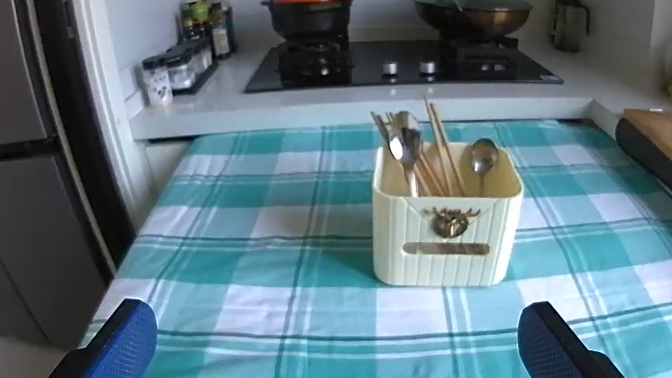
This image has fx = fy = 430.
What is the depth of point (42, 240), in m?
0.975
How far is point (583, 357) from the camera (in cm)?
7.8
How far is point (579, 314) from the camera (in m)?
0.424
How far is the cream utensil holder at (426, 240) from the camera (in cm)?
46.5
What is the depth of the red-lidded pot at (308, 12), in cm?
107.8
